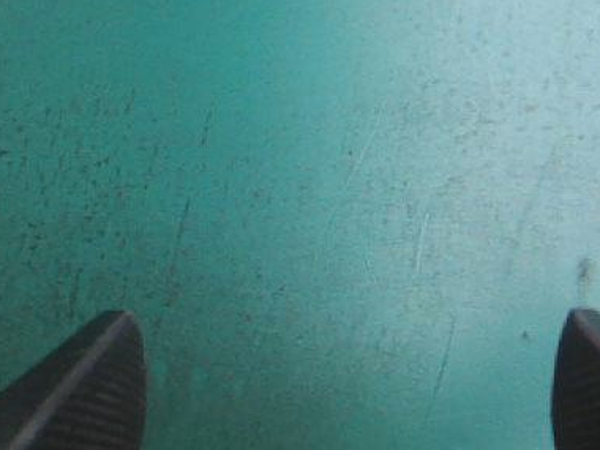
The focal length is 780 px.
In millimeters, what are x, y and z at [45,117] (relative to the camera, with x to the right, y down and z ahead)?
(-140, -59, 434)

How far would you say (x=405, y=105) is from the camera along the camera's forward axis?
369 millimetres

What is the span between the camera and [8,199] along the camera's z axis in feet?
1.426

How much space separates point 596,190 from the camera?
0.337 metres

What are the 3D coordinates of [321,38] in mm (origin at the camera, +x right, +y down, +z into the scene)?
(11, -94, 387)

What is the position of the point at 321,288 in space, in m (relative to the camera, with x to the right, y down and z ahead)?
(0.010, 0.030, 0.372)

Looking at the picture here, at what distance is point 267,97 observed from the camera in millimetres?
393

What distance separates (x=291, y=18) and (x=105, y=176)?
0.423 feet

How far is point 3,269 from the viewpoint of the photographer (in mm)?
430

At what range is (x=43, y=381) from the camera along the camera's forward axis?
0.099 m

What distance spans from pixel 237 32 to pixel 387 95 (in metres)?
0.089

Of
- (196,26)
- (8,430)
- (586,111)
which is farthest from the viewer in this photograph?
(196,26)

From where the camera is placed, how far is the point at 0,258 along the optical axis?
0.431 meters

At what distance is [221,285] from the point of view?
389 mm

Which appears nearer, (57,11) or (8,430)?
(8,430)

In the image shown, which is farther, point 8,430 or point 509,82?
point 509,82

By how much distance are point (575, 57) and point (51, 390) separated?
308 mm

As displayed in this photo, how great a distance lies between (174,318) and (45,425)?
0.307 metres

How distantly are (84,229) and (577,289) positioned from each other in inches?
9.74

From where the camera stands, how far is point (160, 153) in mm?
409

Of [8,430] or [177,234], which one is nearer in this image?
[8,430]

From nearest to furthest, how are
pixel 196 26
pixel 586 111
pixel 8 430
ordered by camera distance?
pixel 8 430
pixel 586 111
pixel 196 26

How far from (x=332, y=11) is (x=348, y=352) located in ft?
0.551
